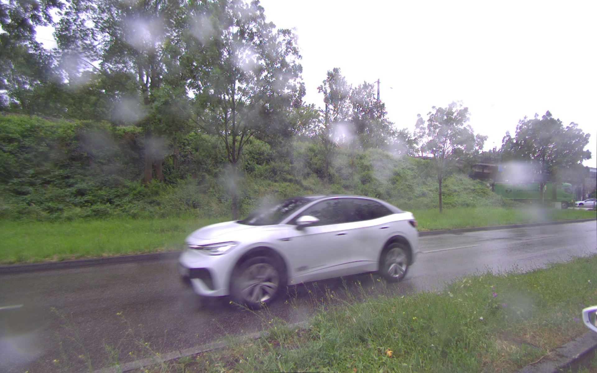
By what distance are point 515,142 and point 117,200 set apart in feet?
109

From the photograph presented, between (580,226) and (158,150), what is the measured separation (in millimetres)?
23002

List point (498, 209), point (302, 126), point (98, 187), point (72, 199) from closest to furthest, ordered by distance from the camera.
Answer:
1. point (72, 199)
2. point (98, 187)
3. point (498, 209)
4. point (302, 126)

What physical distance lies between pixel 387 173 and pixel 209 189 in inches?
680

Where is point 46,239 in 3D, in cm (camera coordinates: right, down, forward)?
(-681, 131, 820)

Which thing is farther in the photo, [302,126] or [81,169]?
[302,126]

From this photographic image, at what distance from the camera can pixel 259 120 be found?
37.6 ft

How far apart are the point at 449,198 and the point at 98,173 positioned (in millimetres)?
25543

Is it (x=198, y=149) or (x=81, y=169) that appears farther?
(x=81, y=169)

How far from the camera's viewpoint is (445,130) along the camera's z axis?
21.2 metres

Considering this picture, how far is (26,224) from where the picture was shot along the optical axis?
34.1 ft

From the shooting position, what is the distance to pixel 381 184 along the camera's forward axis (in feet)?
81.7

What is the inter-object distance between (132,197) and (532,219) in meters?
23.1

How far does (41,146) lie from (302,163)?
15872 mm

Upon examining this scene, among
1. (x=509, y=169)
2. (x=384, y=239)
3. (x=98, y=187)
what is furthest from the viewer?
(x=509, y=169)

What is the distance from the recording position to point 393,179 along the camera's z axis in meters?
28.7

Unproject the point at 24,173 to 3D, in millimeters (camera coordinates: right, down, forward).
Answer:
(-13357, -690, 14782)

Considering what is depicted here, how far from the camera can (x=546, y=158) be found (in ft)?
103

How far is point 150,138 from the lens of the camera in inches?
675

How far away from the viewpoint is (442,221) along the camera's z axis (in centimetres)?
1543

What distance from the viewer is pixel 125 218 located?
13.1 meters

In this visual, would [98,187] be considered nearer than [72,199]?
No

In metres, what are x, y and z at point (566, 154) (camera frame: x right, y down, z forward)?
(22.24, -2.73, 25.63)
